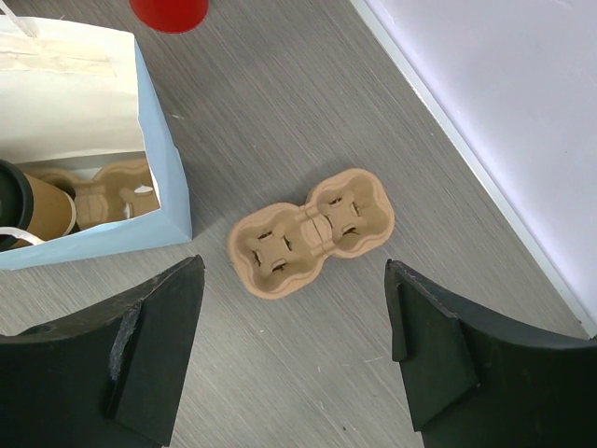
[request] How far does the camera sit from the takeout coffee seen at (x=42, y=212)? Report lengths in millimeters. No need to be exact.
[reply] 345 mm
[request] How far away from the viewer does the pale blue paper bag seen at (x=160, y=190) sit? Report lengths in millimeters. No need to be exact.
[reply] 227 mm
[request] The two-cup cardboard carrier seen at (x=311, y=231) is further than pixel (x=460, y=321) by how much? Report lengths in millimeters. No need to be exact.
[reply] 366 mm
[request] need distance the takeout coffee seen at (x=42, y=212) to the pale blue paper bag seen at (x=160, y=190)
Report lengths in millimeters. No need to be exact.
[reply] 198 mm
